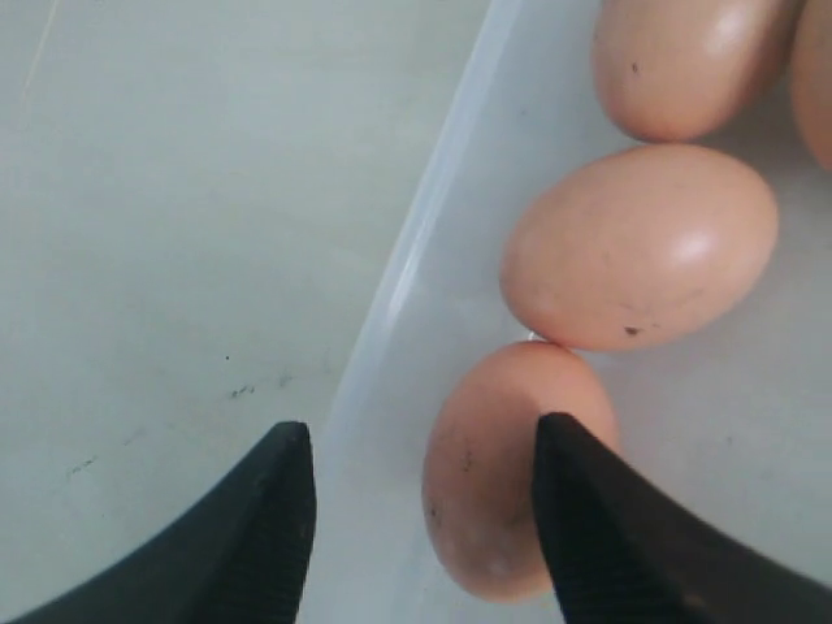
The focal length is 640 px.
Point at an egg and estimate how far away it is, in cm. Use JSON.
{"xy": [651, 239], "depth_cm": 11.8}
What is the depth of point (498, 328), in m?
0.187
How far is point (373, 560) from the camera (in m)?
0.196
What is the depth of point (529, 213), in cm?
14.0
